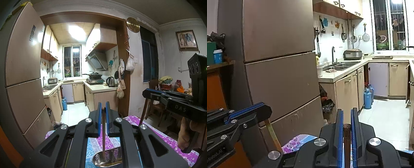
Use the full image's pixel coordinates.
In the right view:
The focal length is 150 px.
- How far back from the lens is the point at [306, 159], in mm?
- approx. 70 millimetres
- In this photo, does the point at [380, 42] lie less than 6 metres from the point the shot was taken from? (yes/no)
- yes
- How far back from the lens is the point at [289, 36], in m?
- approx. 0.862 metres
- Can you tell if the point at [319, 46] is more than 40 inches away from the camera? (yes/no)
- yes
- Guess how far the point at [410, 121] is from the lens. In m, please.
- approx. 1.255 metres
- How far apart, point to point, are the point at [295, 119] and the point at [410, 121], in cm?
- approx. 116.6 centimetres
